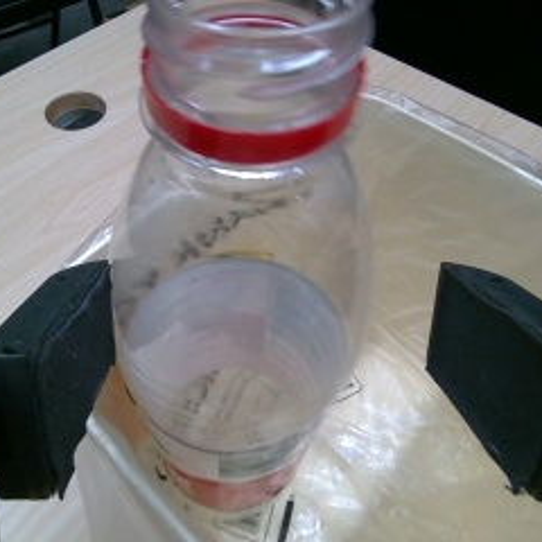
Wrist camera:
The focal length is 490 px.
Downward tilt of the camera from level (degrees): 55
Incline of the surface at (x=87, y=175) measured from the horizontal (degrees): 0
